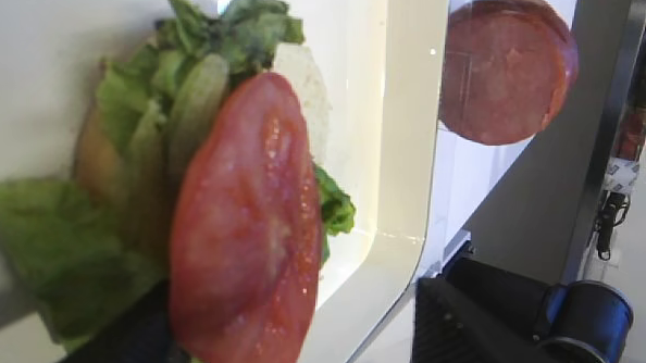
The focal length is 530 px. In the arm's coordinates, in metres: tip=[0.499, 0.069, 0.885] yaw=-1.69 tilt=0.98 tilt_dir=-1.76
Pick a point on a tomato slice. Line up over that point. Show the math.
Tomato slice: pixel (246, 245)
Where the gripper would land: (272, 303)
Offset right in the picture ~ -0.007 m
Offset up in the picture ~ 0.018 m
Picture right, in the arm's axes = (cos(yaw), sin(yaw)) = (cos(-1.69), sin(-1.69)) = (-0.119, -0.993)
Picture up, in the arm's axes = (-sin(yaw), cos(yaw)) = (0.993, -0.119)
Move = offset right * picture right + offset up * picture up = -0.007 * (-0.119, -0.993) + 0.018 * (0.993, -0.119) = (0.019, 0.005) m
New position = tip + move = (0.499, 0.069) + (0.019, 0.005) = (0.518, 0.074) m
Distance to move = sqrt(0.019**2 + 0.005**2) = 0.01965 m
Lined up to begin with (within 0.02 m)? 0.01965 < 0.02, so yes
